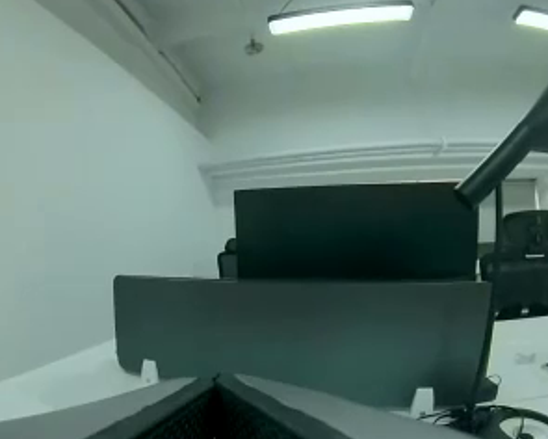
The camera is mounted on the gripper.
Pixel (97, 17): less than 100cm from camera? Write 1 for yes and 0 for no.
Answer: 0
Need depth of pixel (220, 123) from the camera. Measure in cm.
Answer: It's about 367.4cm away.
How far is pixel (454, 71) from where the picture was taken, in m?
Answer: Looks like 3.090m.
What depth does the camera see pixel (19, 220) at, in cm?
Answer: About 102.0cm.
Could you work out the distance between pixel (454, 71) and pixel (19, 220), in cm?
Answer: I get 443.7cm.
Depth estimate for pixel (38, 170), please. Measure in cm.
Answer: 114.6cm.
